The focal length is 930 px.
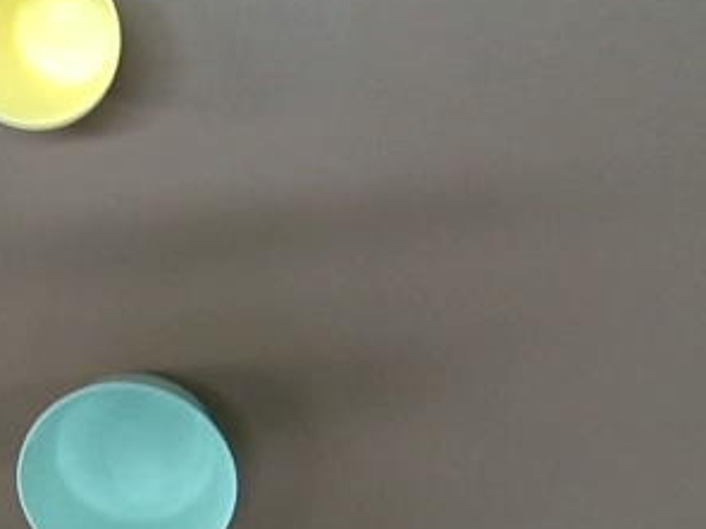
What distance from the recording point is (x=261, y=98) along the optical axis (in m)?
0.49

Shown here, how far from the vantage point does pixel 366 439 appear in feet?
1.79

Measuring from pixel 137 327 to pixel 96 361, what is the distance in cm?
3.2

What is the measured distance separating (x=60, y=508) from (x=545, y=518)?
29.1 centimetres

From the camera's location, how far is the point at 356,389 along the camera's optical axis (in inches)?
21.14

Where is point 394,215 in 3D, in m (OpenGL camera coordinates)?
(0.021, 0.026, -0.511)

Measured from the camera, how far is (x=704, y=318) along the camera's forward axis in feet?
1.80

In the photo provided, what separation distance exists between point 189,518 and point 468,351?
189 mm

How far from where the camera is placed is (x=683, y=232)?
532 mm

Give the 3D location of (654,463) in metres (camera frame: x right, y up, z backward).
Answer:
(0.177, -0.119, -0.571)

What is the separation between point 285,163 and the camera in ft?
1.63

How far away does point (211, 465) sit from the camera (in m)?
0.54

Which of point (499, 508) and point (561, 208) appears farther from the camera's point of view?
point (499, 508)

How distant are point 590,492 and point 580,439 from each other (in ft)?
0.12

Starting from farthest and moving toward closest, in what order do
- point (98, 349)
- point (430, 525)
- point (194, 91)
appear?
point (430, 525) → point (98, 349) → point (194, 91)

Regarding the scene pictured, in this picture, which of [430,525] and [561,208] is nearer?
[561,208]

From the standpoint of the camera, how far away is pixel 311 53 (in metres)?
0.48
